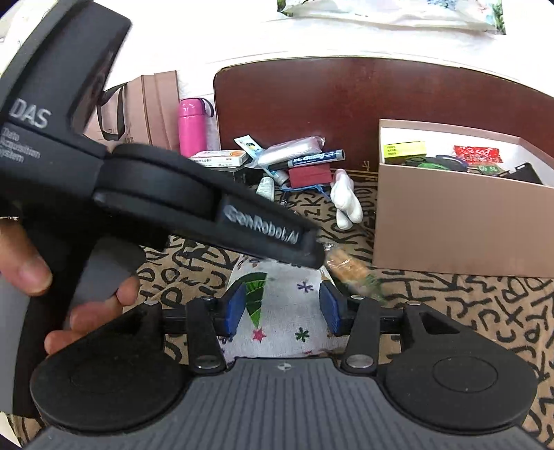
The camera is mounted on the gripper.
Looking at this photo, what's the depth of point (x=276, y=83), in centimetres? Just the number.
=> 45.5
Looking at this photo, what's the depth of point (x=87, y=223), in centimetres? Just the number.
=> 6.3
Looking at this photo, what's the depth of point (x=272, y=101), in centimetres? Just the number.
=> 47.5
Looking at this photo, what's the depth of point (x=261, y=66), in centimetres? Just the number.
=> 44.6
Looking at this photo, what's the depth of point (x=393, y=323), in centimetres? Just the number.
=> 8.7
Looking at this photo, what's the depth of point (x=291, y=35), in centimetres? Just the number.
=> 41.1
